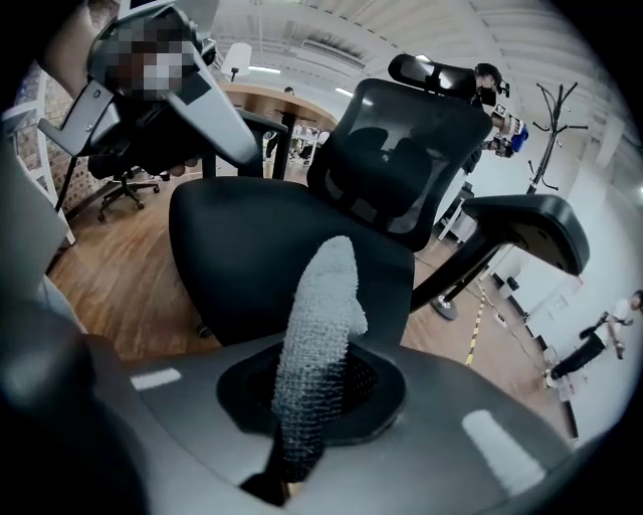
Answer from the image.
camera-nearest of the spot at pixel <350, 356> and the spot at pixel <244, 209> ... spot at pixel <350, 356>
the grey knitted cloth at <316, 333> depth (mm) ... 68
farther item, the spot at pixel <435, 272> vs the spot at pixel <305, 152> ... spot at pixel <305, 152>
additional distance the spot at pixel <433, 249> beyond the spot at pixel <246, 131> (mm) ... 1594
